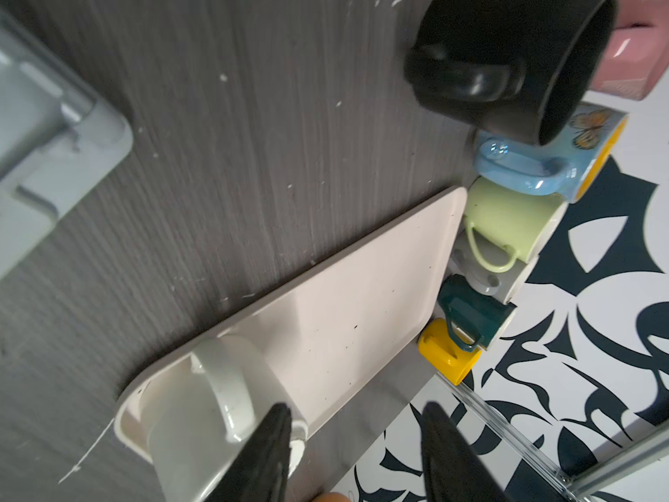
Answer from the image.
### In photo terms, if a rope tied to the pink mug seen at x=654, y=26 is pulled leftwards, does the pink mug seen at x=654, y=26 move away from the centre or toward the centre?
toward the centre

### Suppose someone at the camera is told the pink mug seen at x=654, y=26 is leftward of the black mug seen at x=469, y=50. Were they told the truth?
no

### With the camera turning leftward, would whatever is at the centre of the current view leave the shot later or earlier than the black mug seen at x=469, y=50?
later

